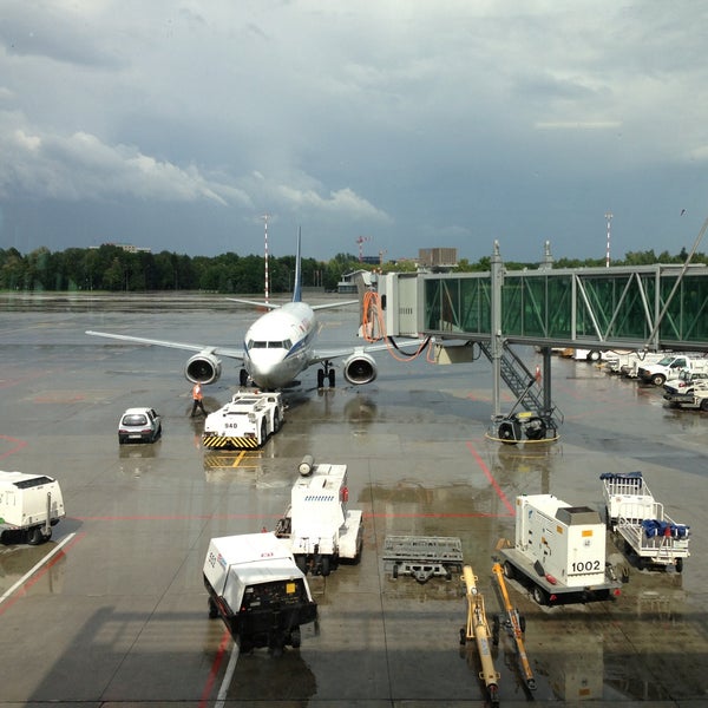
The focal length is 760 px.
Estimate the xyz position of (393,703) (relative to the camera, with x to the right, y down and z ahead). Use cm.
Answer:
(69, 608, 1318)

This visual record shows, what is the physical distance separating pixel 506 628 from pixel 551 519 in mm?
3157

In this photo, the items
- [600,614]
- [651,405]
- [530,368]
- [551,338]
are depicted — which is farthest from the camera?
[530,368]

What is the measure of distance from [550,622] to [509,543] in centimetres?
428

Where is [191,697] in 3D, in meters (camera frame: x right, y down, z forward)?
(-2.87, 6.08, 13.39)

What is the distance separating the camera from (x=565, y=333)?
28281 millimetres

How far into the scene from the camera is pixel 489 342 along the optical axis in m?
34.2

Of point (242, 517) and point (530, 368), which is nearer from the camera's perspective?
point (242, 517)

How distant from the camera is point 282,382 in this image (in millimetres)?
40531

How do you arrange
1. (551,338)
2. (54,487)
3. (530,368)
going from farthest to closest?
(530,368) > (551,338) > (54,487)

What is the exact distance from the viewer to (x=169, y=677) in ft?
46.1

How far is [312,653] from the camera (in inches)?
590

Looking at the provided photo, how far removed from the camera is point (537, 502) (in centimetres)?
1884

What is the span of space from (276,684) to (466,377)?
140ft

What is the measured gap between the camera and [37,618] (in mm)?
16562

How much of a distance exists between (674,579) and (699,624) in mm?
2515

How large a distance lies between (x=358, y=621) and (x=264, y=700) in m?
3.53

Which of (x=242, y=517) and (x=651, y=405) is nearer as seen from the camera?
(x=242, y=517)

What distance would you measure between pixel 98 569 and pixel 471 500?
1184 cm

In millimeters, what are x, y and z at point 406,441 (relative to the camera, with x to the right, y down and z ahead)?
(2327, 3896, 33594)

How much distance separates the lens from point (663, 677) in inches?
550

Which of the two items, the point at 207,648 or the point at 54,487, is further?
the point at 54,487

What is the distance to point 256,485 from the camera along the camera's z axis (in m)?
26.9
